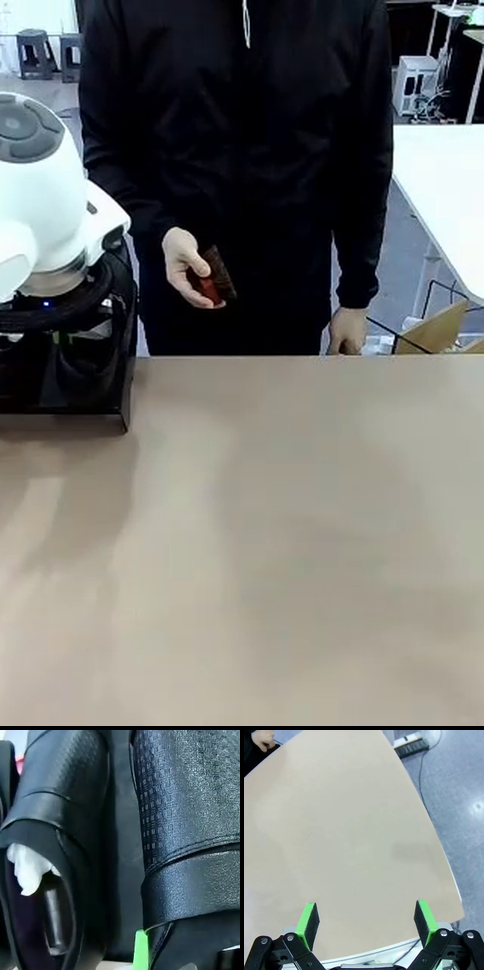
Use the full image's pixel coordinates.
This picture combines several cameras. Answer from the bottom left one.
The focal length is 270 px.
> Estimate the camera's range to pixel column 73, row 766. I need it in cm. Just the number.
19.4
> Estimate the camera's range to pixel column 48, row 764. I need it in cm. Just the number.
19.3
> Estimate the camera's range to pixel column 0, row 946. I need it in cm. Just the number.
22.7
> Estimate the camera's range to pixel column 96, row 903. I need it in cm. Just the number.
20.0
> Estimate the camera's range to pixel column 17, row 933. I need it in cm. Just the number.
19.4
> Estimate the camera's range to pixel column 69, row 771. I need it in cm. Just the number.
19.1
